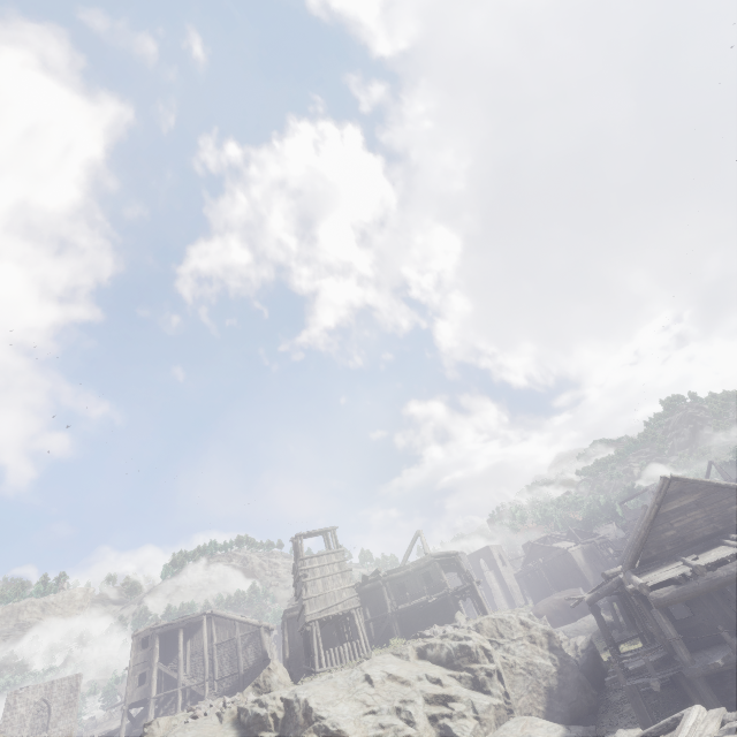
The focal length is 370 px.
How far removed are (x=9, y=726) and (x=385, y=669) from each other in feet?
151

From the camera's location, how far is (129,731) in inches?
1287

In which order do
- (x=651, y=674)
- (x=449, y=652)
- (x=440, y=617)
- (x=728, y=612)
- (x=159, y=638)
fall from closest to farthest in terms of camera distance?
1. (x=651, y=674)
2. (x=728, y=612)
3. (x=449, y=652)
4. (x=440, y=617)
5. (x=159, y=638)

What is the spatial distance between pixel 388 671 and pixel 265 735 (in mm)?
5619

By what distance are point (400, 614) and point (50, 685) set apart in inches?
1554

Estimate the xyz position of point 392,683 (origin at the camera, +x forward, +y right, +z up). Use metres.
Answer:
(16.52, 1.06, -14.12)

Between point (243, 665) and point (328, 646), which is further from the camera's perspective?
point (243, 665)

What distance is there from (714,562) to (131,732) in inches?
1831

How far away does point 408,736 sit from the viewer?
14398mm

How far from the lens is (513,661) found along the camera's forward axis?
65.4 feet

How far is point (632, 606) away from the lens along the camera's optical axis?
21.5 m

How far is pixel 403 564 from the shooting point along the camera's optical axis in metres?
35.3

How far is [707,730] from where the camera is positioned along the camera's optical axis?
8.39 m

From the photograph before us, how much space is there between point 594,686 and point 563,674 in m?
5.43

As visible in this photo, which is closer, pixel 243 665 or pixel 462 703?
pixel 462 703

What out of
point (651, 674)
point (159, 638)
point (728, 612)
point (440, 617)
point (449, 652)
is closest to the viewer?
point (651, 674)

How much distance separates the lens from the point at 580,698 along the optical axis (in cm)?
1970

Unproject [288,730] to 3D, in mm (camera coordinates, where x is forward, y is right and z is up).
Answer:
(14391, -3125, -14143)

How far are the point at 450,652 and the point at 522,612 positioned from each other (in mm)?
13991

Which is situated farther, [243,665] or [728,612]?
[243,665]

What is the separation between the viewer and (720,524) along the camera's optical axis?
1684 centimetres

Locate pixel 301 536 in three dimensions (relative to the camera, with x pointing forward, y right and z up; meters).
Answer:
(27.06, -4.95, -12.30)

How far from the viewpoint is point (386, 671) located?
55.8 ft
